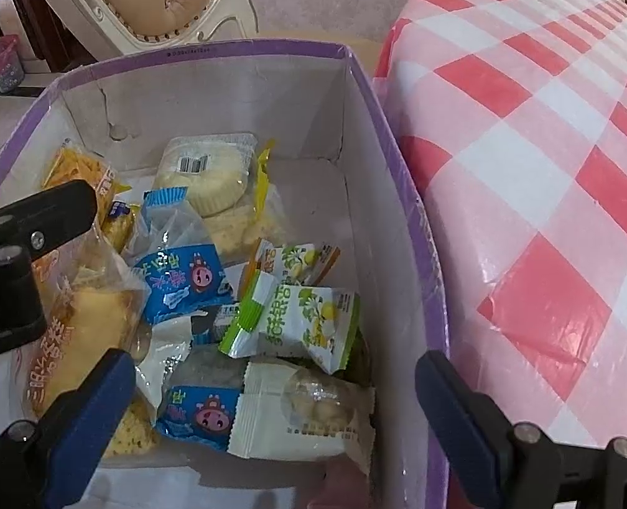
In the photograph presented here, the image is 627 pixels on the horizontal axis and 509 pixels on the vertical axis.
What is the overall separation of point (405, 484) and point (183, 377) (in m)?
0.12

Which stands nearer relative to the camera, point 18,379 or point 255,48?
point 18,379

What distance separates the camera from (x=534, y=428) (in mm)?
72

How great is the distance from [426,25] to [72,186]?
0.27 meters

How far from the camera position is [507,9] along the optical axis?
0.987ft

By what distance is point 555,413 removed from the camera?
0.11m

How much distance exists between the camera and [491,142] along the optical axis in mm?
182

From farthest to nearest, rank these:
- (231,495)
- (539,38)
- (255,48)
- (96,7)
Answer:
(96,7), (539,38), (255,48), (231,495)

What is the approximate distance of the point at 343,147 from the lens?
1.018 ft

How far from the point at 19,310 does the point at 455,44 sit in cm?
29.4

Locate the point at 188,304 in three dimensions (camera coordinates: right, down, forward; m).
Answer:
(-0.069, 0.028, 0.202)

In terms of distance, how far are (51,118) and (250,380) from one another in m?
0.24

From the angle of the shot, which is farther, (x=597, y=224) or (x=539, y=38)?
(x=539, y=38)

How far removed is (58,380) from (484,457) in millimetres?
181

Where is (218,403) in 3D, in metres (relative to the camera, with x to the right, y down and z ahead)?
(-0.047, 0.075, 0.178)

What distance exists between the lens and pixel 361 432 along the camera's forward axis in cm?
18.0

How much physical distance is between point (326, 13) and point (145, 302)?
3.701ft

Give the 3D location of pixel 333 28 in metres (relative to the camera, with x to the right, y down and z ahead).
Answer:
(0.076, -0.703, 1.050)

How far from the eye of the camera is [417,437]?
0.14m

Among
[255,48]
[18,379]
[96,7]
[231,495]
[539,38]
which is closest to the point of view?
[18,379]

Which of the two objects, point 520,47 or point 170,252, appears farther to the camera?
point 520,47

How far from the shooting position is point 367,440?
18.0 cm

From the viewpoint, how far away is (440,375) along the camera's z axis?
0.10 m
